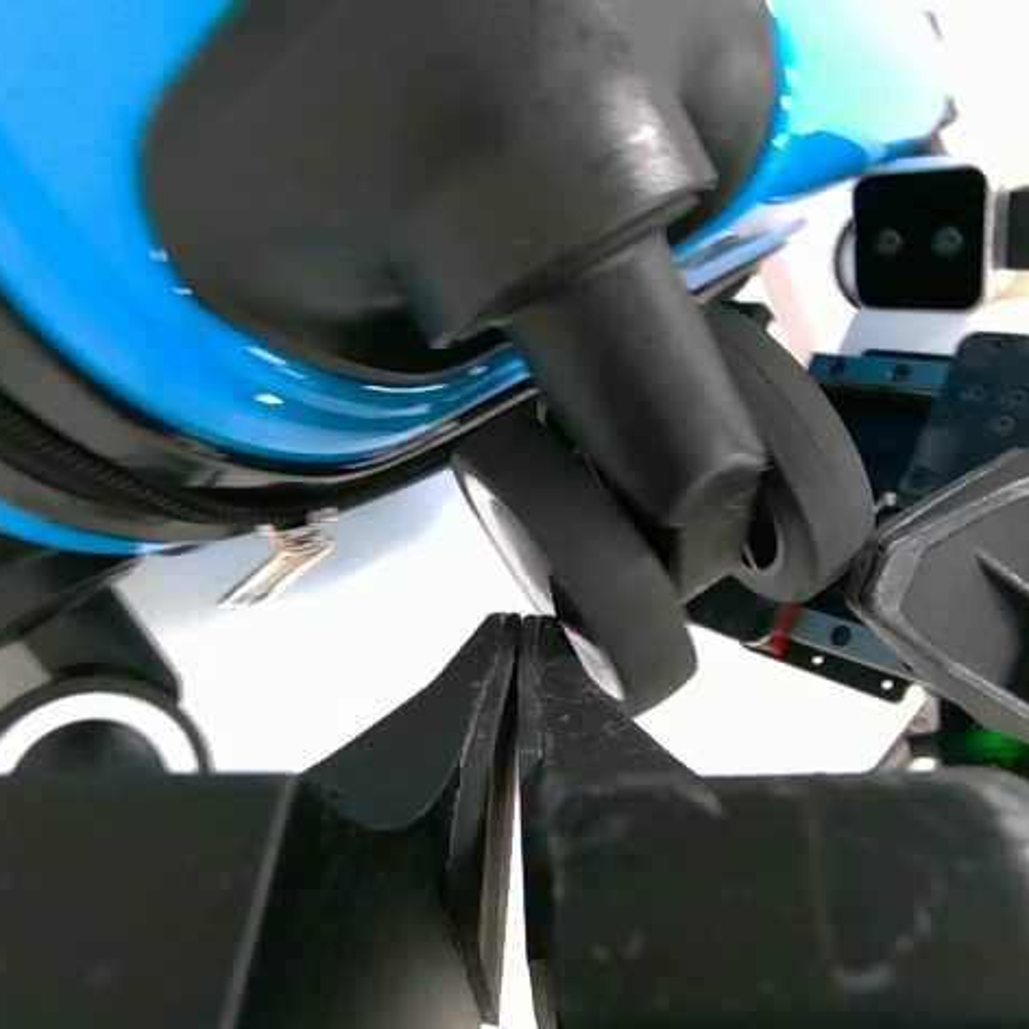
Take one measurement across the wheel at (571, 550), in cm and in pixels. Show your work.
Actual span ≈ 4.9 cm
Edge pixels: (486, 428), (671, 692)
Span in pixels = √((671 - 486)² + (692 - 428)²) = 322 px
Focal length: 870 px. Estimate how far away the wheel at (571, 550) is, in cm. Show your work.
Depth = focal length · actual span / span in pixels = 870 · 4.9 / 322 = 13.2 cm
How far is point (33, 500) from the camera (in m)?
0.147
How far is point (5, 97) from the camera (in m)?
0.107
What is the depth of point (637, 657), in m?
0.128
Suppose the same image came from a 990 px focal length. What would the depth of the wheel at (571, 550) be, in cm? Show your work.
Depth = focal length · actual span / span in pixels = 990 · 4.9 / 322 = 15.1 cm
